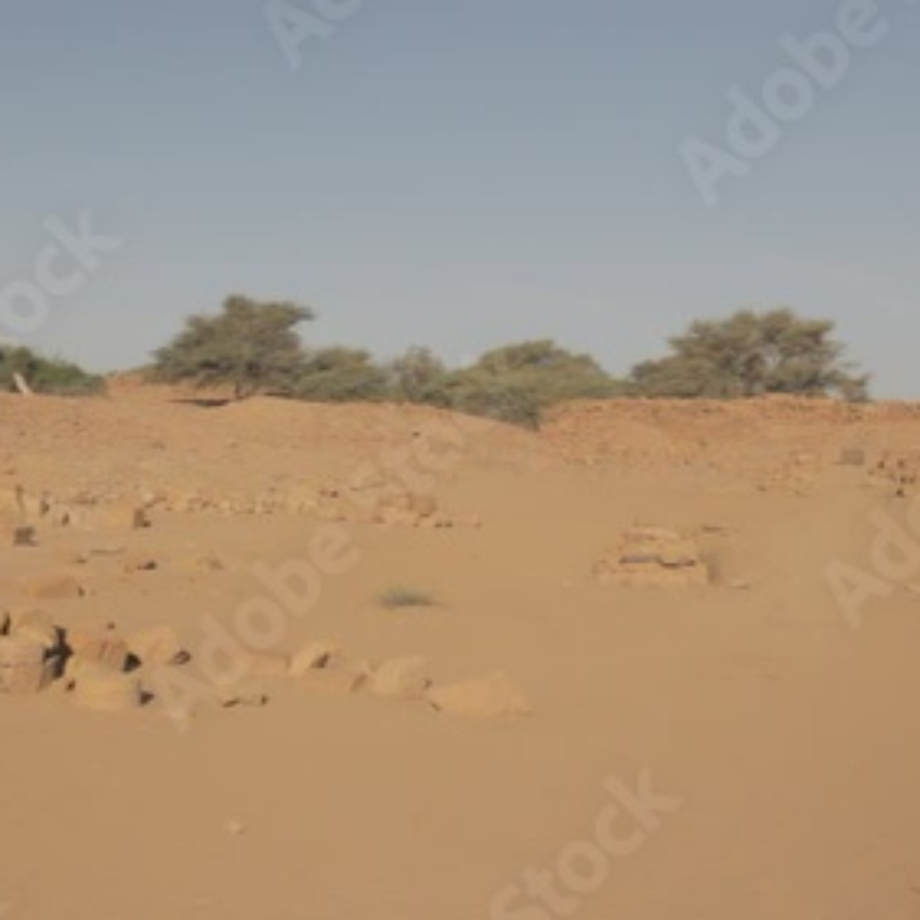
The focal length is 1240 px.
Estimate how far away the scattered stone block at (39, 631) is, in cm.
788.7
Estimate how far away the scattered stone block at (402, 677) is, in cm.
779.3
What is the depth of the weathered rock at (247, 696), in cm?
747.1
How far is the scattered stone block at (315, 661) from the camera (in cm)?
827.3
